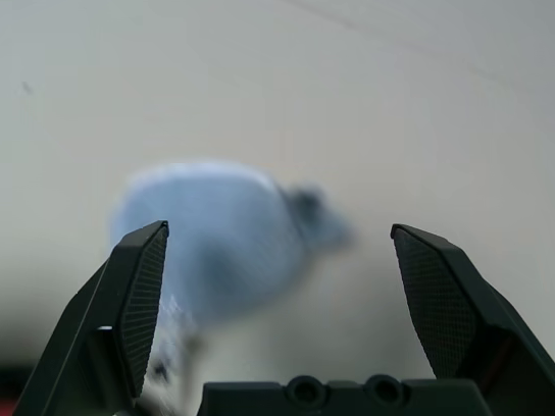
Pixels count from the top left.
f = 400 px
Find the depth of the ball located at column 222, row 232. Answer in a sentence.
In camera coordinates, the ball located at column 222, row 232 has a depth of 0.235m.
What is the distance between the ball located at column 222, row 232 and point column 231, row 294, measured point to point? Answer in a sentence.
distance from the ball located at column 222, row 232 to point column 231, row 294 is roughly 0.036m
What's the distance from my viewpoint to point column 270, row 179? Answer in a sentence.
Relative to the camera, point column 270, row 179 sits at a depth of 0.246m.
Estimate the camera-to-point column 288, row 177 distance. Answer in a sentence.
Looking through the camera, point column 288, row 177 is about 0.245m away.
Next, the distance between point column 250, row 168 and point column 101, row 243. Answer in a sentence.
The real-world distance between point column 250, row 168 and point column 101, row 243 is approximately 0.097m.
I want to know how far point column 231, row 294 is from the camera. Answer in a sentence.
Measured from the camera, point column 231, row 294 is 0.221m away.
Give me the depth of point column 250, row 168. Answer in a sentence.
Along the camera's viewing axis, point column 250, row 168 is 0.247m out.
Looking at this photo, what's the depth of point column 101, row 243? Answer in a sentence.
The range from the camera to point column 101, row 243 is 0.226m.
